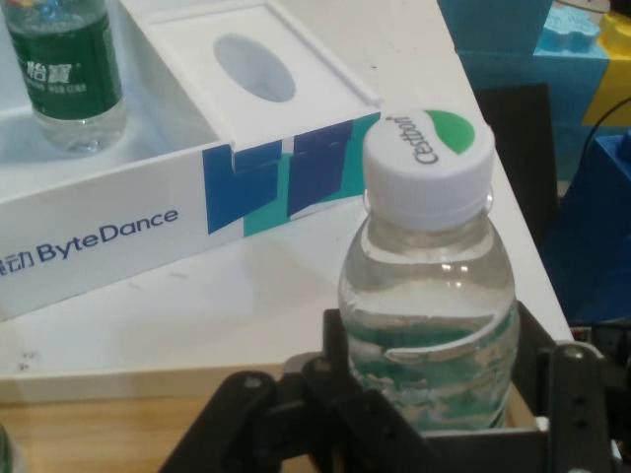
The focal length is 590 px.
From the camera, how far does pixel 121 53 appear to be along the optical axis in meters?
0.458

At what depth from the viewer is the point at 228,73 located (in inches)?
16.24

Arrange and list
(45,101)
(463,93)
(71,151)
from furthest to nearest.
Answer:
1. (463,93)
2. (71,151)
3. (45,101)

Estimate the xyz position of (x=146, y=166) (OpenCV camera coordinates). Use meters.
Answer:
(-0.087, -0.036, 0.307)

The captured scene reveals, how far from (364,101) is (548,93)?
89.4cm

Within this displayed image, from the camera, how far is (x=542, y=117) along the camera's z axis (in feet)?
3.705

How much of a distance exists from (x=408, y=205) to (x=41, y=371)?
0.246 metres

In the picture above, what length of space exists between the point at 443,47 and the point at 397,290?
0.497 meters

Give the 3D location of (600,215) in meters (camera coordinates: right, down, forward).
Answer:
(0.445, -0.032, 0.942)

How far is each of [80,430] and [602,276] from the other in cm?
86.6

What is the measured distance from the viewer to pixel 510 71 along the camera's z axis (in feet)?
3.738

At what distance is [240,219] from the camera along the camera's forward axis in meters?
0.371

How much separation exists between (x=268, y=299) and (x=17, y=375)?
135 millimetres

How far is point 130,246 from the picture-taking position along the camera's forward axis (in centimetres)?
33.9

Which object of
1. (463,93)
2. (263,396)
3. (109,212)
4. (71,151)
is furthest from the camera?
(463,93)

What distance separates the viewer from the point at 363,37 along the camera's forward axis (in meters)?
0.593

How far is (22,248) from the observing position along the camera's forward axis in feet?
0.985

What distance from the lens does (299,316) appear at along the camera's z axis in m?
0.347

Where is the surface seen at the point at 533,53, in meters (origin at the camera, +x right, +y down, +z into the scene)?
(0.404, -0.339, 1.118)

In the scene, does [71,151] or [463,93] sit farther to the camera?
[463,93]

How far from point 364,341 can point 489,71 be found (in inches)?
42.68

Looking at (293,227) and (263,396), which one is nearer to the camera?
(263,396)

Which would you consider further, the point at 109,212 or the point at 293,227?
the point at 293,227
